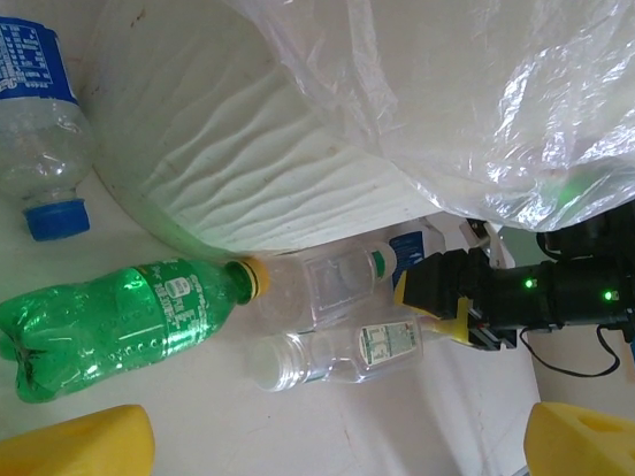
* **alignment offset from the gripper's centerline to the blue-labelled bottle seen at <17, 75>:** Left by 16.3 centimeters / up by 5.8 centimeters.
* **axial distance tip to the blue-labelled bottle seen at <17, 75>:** 17.7 centimeters.
